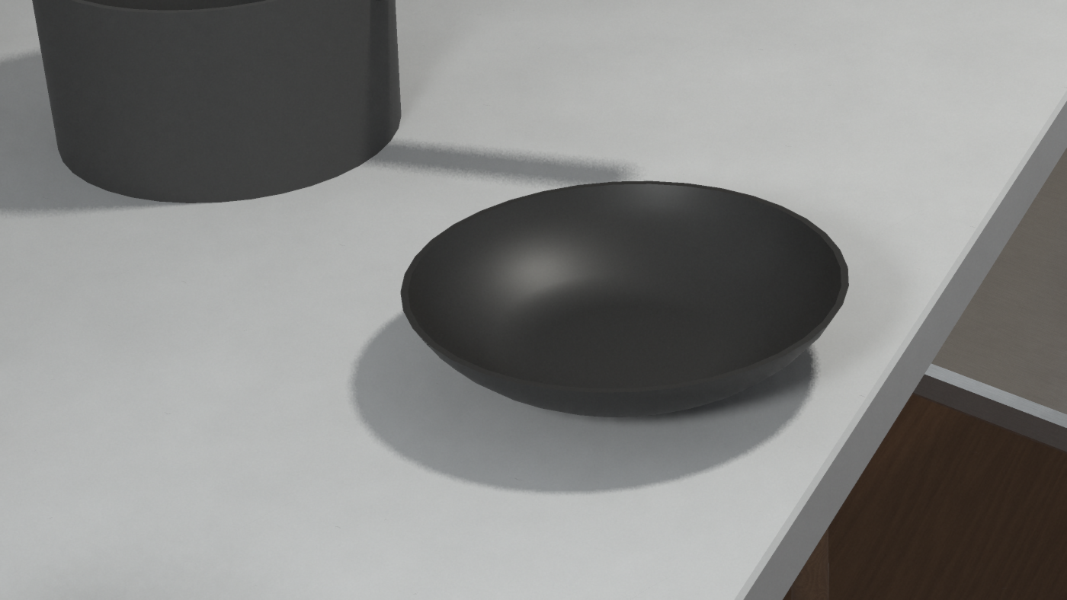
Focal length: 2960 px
### What's the camera's distance to the bowl at (625, 295)? Reply in plain English.
About 4.1 ft from the camera.

### Tell me if point (404, 266) is nearer to the camera than 2 ft.
no

### What is the depth value of point (280, 98)? Reply in plain English.
I'd estimate 4.4 ft.

### 2 ft: is point (886, 332) farther than that from the camera?
yes

### How far away does point (992, 231) sit from the point where this was shot? Reply in plain English.
4.3 ft.

### What's the length of the vector from point (645, 63) to point (582, 300)? Reply in plain English.
About 0.8 ft apart.

### Please report the distance between the lens and point (582, 300). Reply in plain English.
Estimated at 4.1 ft.

